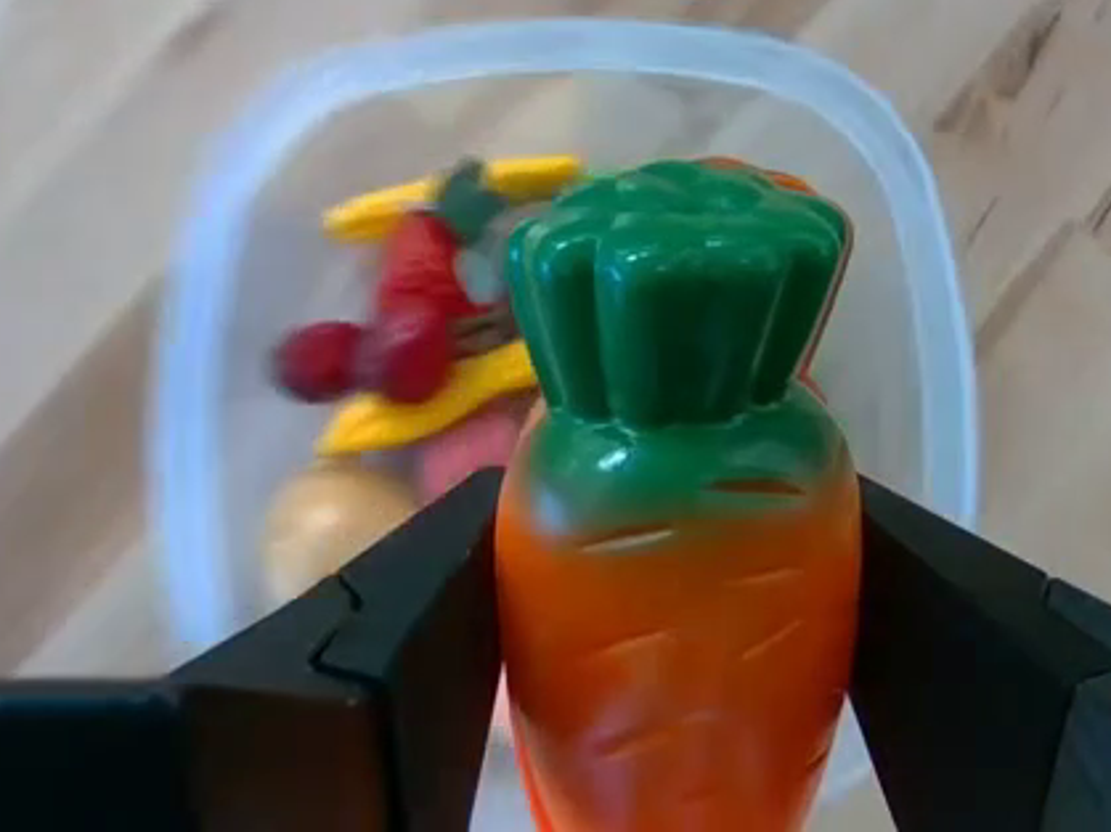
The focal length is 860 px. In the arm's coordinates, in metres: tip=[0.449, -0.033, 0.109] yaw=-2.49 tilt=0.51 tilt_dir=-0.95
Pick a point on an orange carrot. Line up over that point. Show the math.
Orange carrot: pixel (672, 552)
Going straight down, the gripper lands at: (680, 512)
Error right in the picture ~ -0.005 m
Error up in the picture ~ -0.003 m
Picture right, in the arm's axes = (cos(yaw), sin(yaw)) = (cos(-2.49), sin(-2.49)) = (-0.795, -0.606)
Picture up, in the arm's axes = (-sin(yaw), cos(yaw)) = (0.606, -0.795)
Move = error right * picture right + error up * picture up = -0.005 * (-0.795, -0.606) + (-0.003) * (0.606, -0.795) = (0.002, 0.005) m
Goal = tip + move = (0.449, -0.033) + (0.002, 0.005) = (0.451, -0.028) m
Distance to move = sqrt(0.002**2 + 0.005**2) = 0.005 m
Lined up before the move (within 0.02 m)? 0.005 < 0.02, so yes
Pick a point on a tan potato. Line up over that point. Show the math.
Tan potato: pixel (319, 523)
Going straight down, the gripper lands at: (680, 512)
Error right in the picture ~ -0.070 m
Error up in the picture ~ -0.003 m
Picture right, in the arm's axes = (cos(yaw), sin(yaw)) = (cos(-2.49), sin(-2.49)) = (-0.795, -0.606)
Picture up, in the arm's axes = (-sin(yaw), cos(yaw)) = (0.606, -0.795)
Move = error right * picture right + error up * picture up = -0.070 * (-0.795, -0.606) + (-0.003) * (0.606, -0.795) = (0.054, 0.045) m
Goal = tip + move = (0.449, -0.033) + (0.054, 0.045) = (0.503, 0.012) m
Distance to move = sqrt(0.054**2 + 0.045**2) = 0.070 m
Lined up before the move (within 0.02 m)? 0.070 >= 0.02, so no
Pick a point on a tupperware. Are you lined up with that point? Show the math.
Tupperware: pixel (910, 332)
Going straight down, the gripper lands at: (680, 512)
Error right in the picture ~ 0.072 m
Error up in the picture ~ 0.045 m
Picture right, in the arm's axes = (cos(yaw), sin(yaw)) = (cos(-2.49), sin(-2.49)) = (-0.795, -0.606)
Picture up, in the arm's axes = (-sin(yaw), cos(yaw)) = (0.606, -0.795)
Move = error right * picture right + error up * picture up = 0.072 * (-0.795, -0.606) + 0.045 * (0.606, -0.795) = (-0.030, -0.079) m
Goal = tip + move = (0.449, -0.033) + (-0.030, -0.079) = (0.419, -0.112) m
Distance to move = sqrt((-0.030)**2 + (-0.079)**2) = 0.085 m
Lined up (within 0.02 m)? 0.085 >= 0.02, so no
